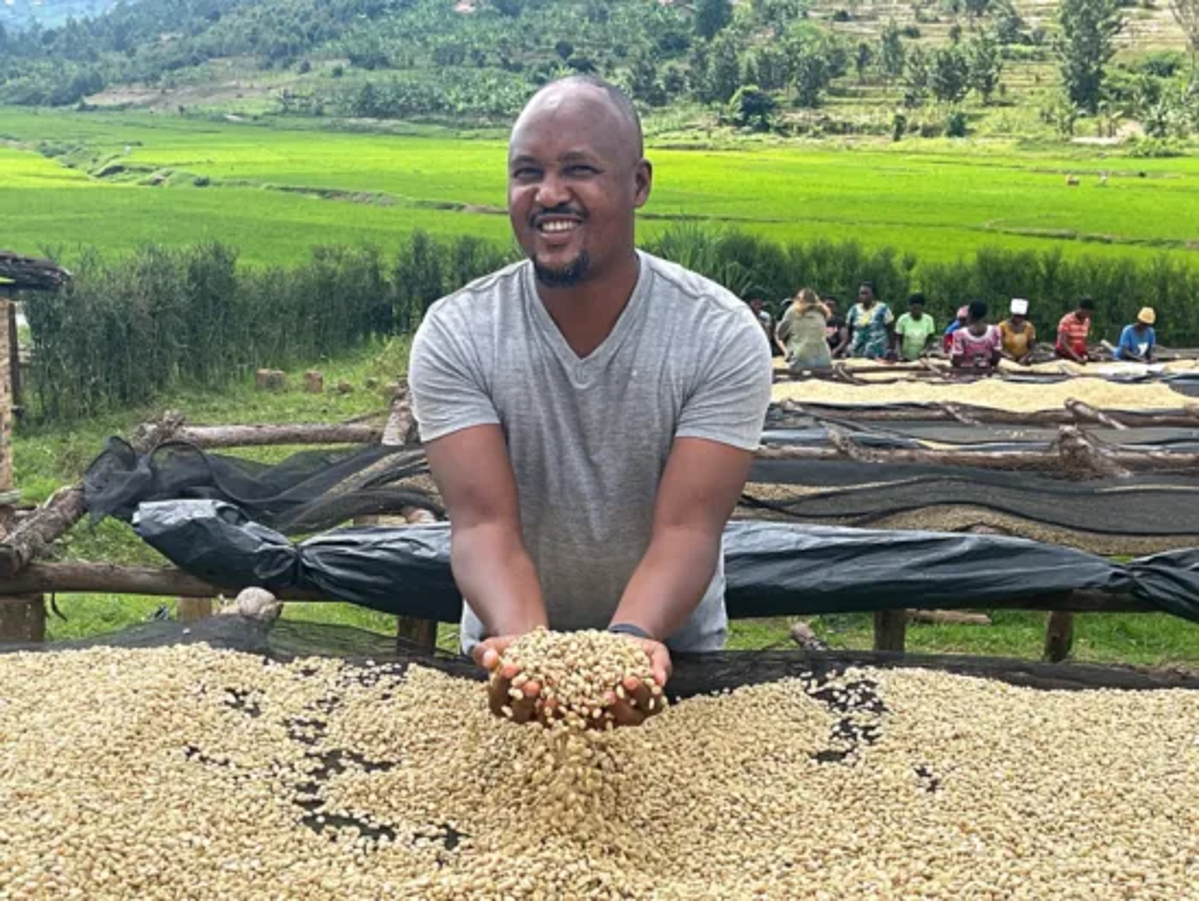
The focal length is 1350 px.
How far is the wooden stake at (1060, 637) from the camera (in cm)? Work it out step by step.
Endpoints: (1061, 611), (1056, 662)
Actual span ≈ 19.1 cm
Apparent span = √((1061 − 1056)² + (662 − 611)²) = 51 px
Depth = focal length × actual span / apparent span = 1350 × 19.1 / 51 = 505.6 cm
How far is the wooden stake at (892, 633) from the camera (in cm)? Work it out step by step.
Endpoints: (891, 610), (891, 652)
Actual span ≈ 12.8 cm
Apparent span = 652 − 610 = 42 px
Depth = focal length × actual span / apparent span = 1350 × 12.8 / 42 = 411.4 cm
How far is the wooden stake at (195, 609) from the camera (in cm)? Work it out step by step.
Endpoints: (177, 609), (214, 609)
Actual span ≈ 14.8 cm
Apparent span = 214 − 177 = 37 px
Depth = focal length × actual span / apparent span = 1350 × 14.8 / 37 = 540.0 cm
